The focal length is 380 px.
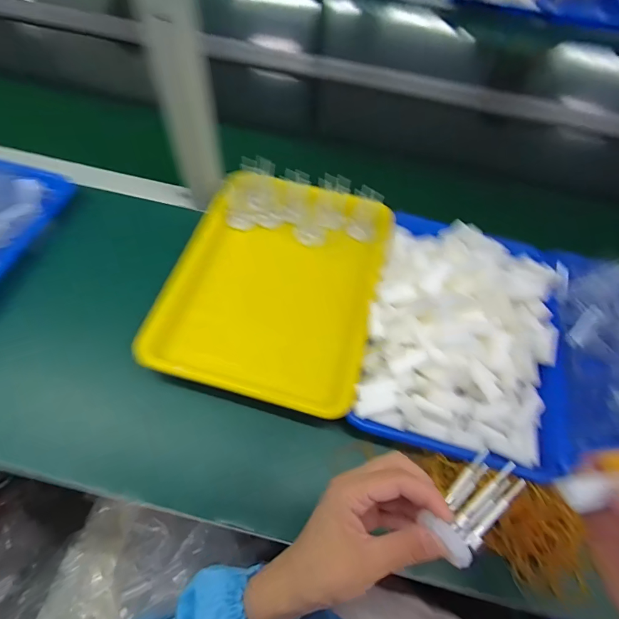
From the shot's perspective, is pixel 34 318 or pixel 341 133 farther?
pixel 341 133

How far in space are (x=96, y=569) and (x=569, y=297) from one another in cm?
105.2

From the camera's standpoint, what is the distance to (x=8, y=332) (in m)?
0.525

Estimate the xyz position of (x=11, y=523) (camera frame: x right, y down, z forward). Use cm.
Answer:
(-69.7, 50.1, 88.4)

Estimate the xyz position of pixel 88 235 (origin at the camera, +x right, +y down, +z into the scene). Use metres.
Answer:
(-0.343, -0.114, 0.586)

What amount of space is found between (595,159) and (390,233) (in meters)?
0.896

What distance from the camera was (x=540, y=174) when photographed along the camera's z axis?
128.1 centimetres

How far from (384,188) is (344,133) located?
0.273 meters

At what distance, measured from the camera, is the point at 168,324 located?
0.475 meters

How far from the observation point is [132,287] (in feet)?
2.071

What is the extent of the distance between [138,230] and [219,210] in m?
0.159

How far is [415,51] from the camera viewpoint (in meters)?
1.329

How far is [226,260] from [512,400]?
0.410m

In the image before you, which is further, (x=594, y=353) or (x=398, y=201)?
(x=398, y=201)

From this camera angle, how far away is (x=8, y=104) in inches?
50.47

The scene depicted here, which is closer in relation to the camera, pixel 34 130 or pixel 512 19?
pixel 512 19

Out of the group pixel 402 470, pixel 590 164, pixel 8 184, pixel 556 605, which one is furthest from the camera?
pixel 590 164

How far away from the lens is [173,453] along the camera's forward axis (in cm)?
65.6

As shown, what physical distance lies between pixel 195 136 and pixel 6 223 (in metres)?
0.287

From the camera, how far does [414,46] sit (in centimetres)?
132.9

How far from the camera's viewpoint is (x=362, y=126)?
143.4 centimetres

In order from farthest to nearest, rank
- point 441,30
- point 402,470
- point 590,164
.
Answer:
point 441,30, point 590,164, point 402,470

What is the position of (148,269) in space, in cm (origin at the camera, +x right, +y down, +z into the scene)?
(-27.2, -6.7, 63.8)
